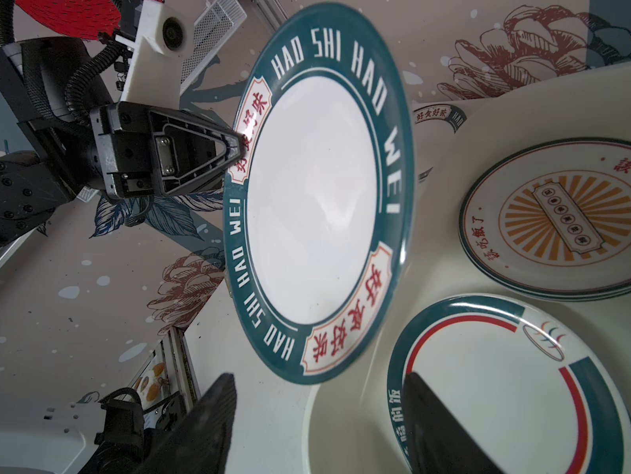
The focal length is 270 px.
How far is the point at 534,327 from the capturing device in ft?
0.807

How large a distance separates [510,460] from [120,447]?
485 mm

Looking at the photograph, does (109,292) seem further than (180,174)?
Yes

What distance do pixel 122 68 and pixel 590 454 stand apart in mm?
463

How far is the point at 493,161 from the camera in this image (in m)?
0.347

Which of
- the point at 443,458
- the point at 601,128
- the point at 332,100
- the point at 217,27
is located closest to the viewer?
the point at 443,458

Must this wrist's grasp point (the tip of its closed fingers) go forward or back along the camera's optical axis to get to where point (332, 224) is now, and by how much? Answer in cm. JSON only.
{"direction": "forward", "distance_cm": 3.9}

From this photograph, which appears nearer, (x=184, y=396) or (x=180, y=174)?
(x=180, y=174)

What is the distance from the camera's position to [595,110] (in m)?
0.276

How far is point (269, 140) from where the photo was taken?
18.4 centimetres

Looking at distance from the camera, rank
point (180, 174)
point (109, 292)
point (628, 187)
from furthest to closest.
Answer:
point (109, 292) → point (628, 187) → point (180, 174)

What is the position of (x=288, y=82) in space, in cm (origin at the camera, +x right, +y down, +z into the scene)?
(-1.6, -8.6, 15.9)

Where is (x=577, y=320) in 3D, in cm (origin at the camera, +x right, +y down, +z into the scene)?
(23.9, 7.0, 24.1)

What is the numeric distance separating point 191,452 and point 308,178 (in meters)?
0.120

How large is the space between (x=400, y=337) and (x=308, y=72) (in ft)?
0.903

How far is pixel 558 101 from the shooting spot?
29.0 cm

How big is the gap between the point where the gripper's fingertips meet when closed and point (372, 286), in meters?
0.038

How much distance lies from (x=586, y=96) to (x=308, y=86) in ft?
1.056

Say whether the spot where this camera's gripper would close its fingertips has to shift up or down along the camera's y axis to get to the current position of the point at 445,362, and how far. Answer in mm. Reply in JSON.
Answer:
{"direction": "down", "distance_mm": 75}

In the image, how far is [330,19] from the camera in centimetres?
11.5

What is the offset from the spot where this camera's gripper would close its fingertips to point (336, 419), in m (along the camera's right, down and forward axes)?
(0.021, 0.130, 0.187)

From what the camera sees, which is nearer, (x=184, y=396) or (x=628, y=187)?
(x=628, y=187)

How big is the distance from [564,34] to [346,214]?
44.6 cm

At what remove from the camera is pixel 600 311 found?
0.772 ft

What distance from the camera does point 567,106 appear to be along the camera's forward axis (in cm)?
28.8

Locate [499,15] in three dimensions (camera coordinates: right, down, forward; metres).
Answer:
(0.262, -0.293, 0.372)

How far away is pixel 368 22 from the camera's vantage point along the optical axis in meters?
0.098
